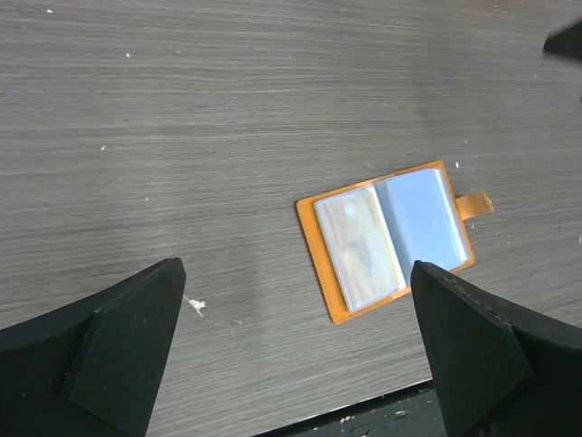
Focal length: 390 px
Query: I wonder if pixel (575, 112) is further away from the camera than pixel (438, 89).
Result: Yep.
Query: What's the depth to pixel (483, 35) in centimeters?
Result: 42.1
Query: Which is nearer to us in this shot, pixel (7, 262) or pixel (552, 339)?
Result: pixel (552, 339)
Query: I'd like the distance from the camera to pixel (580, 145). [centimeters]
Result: 45.3
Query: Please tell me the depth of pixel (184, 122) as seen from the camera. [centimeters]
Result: 29.7
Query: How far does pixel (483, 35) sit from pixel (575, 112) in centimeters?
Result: 15.5
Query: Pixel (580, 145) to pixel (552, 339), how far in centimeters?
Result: 49.7
